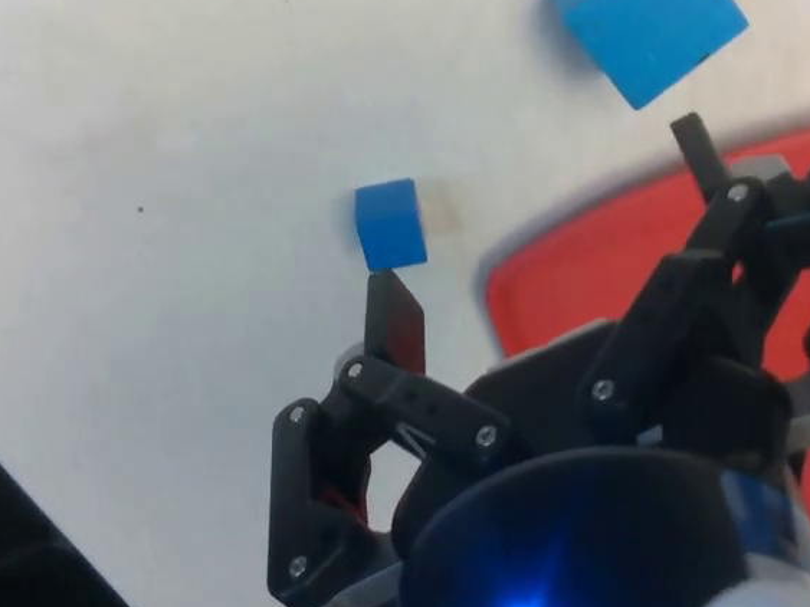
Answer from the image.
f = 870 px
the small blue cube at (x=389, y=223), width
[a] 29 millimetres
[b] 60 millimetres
a
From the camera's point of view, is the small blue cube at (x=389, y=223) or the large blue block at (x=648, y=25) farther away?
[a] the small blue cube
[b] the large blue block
a
